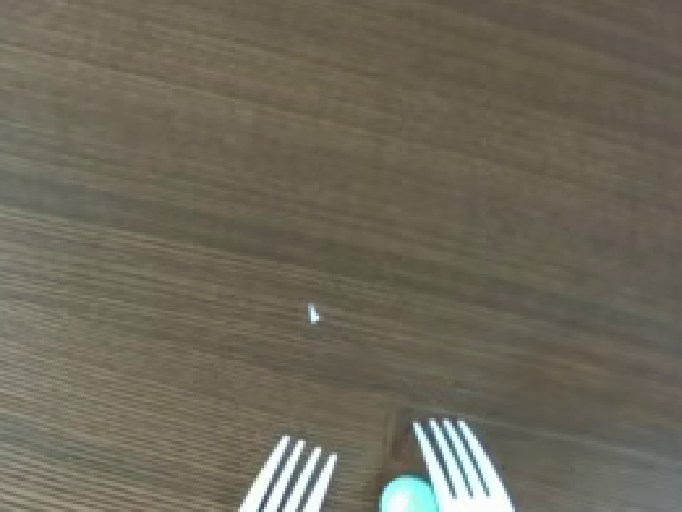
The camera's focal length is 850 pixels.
(1) depth from camera for the spot at pixel (x=9, y=223)
Don't use digits.
Solution: thirty centimetres
(2) depth from camera for the spot at pixel (x=163, y=165)
Don't use digits.
Solution: thirty-three centimetres
(3) depth from camera for the spot at pixel (x=531, y=155)
Don't use digits.
Solution: thirty-nine centimetres
(4) depth from camera for the spot at pixel (x=178, y=267)
Don't use digits.
Solution: thirty-one centimetres
(5) depth from camera for the spot at pixel (x=165, y=353)
Don't use digits.
Solution: thirty centimetres
